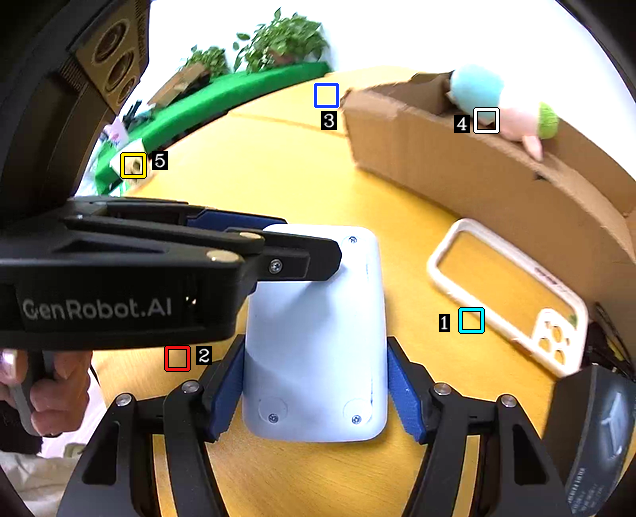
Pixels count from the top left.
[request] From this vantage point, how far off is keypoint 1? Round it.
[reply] Approx. 5 inches
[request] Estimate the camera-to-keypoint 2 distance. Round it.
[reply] Approx. 6 inches
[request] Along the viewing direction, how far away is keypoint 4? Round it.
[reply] Approx. 10 inches
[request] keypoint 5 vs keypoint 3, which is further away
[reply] Keypoint 3
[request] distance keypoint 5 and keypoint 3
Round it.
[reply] Approx. 16 inches
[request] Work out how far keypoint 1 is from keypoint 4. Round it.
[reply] Approx. 14 inches
